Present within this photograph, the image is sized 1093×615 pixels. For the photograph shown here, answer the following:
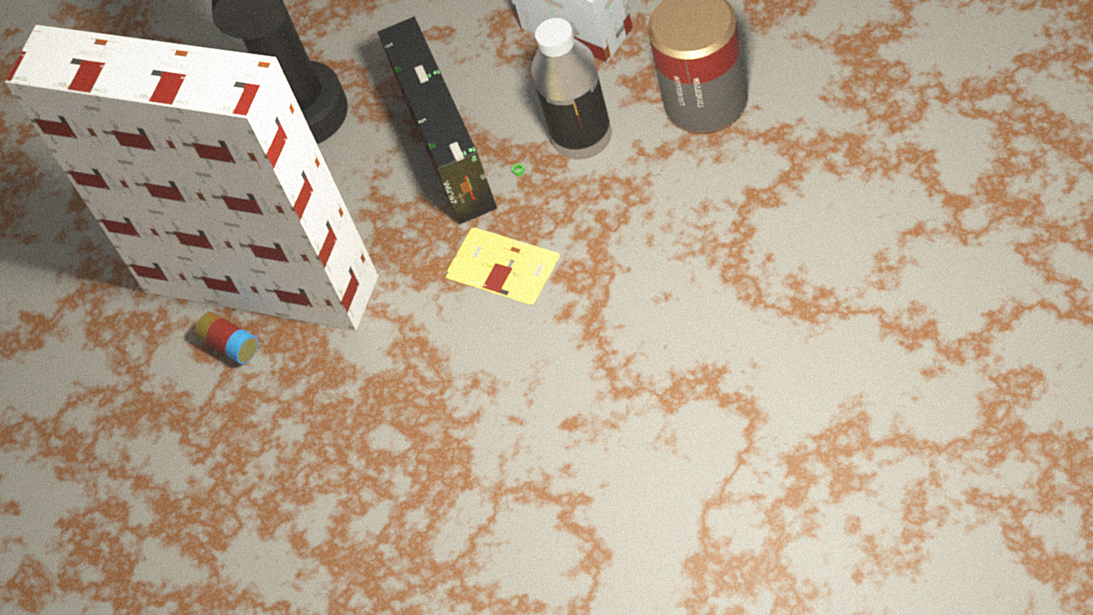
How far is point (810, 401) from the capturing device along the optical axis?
154.2cm

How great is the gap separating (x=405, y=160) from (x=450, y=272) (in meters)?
0.134

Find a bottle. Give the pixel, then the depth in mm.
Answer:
[569, 92], 1630 mm

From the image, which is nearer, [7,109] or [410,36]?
[410,36]

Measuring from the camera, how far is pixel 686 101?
1661 millimetres

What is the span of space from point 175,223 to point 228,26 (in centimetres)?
17.6

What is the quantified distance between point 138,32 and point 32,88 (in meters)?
0.432

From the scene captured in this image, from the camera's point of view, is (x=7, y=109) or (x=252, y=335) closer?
(x=252, y=335)

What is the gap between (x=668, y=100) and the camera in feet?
5.512

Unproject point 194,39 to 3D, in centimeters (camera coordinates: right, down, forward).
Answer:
(-33.7, -25.6, 186.8)

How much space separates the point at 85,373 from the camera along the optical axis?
168.5 cm

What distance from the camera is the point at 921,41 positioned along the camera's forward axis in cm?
170.9

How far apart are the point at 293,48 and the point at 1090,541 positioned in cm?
77.9

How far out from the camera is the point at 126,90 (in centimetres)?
144.2

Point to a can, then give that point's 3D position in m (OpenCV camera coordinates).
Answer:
[698, 63], at (0.126, -0.202, 1.615)

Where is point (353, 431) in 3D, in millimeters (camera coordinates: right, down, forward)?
(-158, 102, 1604)

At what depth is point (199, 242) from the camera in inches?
63.08

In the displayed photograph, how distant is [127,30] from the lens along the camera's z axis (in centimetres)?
189.1

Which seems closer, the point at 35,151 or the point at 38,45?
the point at 38,45
